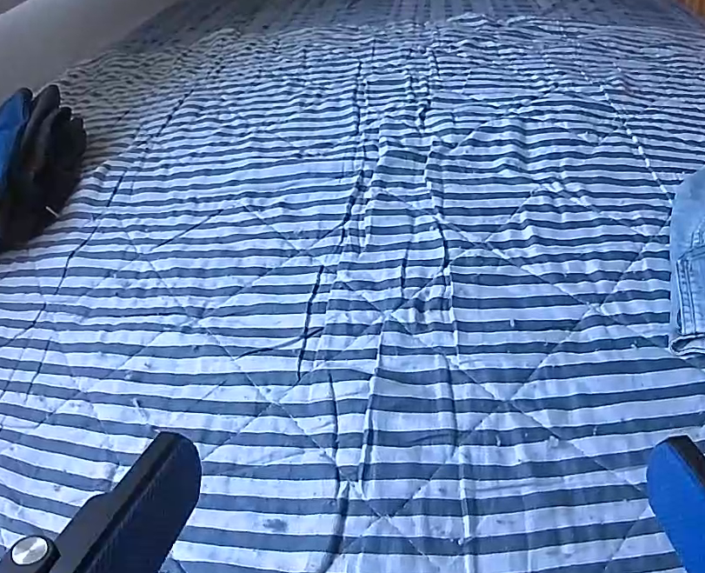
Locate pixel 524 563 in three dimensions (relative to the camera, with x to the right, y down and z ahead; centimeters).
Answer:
(8.8, 14.9, 25.2)

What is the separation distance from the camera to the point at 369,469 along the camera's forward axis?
30.7cm

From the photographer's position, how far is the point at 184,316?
42.6cm

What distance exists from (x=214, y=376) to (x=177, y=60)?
2.475ft

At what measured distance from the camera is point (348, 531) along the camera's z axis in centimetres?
28.1

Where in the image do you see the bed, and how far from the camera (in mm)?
(385,342), 377 mm

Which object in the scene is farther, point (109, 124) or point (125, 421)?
point (109, 124)

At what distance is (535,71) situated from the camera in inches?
26.96

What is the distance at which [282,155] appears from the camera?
23.10 inches

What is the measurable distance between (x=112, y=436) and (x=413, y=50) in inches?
26.65

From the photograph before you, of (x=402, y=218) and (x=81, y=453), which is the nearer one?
(x=81, y=453)

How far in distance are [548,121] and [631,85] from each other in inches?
7.68

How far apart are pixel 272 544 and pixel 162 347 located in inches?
7.28

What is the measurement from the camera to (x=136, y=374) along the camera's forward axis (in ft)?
1.269

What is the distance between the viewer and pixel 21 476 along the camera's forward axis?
329mm

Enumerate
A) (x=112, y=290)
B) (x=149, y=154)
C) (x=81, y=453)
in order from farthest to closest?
(x=149, y=154) > (x=112, y=290) > (x=81, y=453)

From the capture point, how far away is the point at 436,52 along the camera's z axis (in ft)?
2.508

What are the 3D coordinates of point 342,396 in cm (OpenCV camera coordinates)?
(-0.7, 7.1, 34.8)
